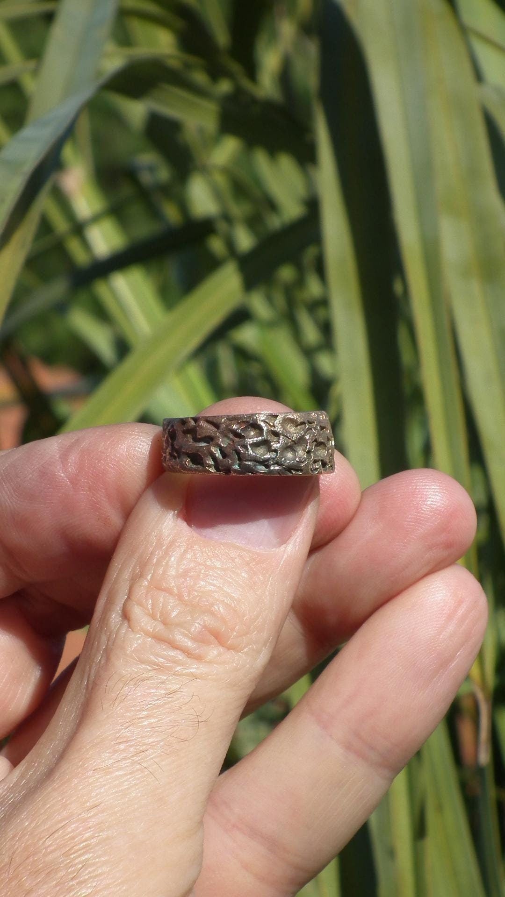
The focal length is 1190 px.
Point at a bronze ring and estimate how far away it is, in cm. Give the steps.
Position in the image: (249, 443)
Edge pixels: (162, 445), (333, 443)
Span in the image = sqrt((333 - 162)**2 + (445 - 443)**2) = 171 px
Actual span ~ 2.1 cm
Distance from the camera = focal length * actual span / span in the image = 1190 * 2.1 / 171 = 14.6 cm
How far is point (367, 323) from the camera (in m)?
0.178
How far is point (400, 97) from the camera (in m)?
0.173
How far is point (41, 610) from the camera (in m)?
0.192
